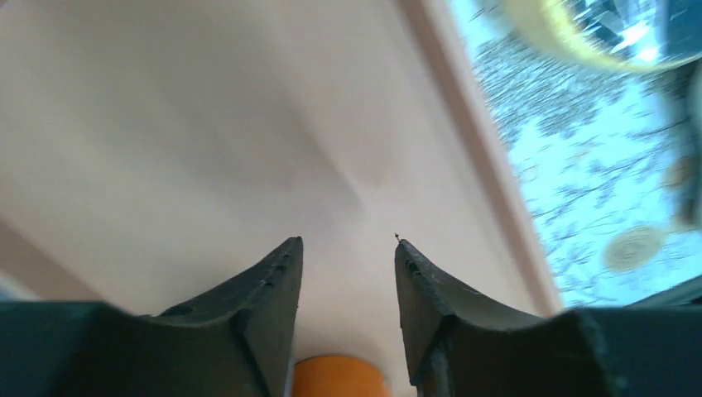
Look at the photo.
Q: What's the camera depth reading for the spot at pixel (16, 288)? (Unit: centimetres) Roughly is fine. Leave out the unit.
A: 16
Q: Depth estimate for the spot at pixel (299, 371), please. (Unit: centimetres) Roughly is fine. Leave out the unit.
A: 23
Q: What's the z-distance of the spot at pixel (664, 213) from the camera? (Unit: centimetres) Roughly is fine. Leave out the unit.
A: 22
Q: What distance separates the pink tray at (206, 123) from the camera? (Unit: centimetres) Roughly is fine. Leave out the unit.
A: 16
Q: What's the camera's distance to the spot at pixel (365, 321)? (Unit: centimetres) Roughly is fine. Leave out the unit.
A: 22
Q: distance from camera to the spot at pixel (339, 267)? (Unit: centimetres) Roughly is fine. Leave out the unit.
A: 20
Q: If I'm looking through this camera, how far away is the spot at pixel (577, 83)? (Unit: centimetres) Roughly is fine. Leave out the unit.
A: 18
